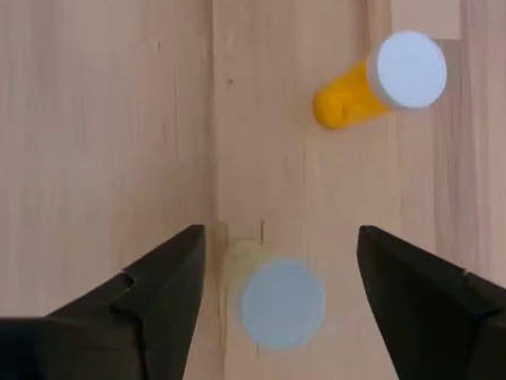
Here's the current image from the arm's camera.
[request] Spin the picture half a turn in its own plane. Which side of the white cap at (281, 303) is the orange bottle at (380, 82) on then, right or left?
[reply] left
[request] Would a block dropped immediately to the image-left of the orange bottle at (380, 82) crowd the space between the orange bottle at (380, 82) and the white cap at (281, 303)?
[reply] yes
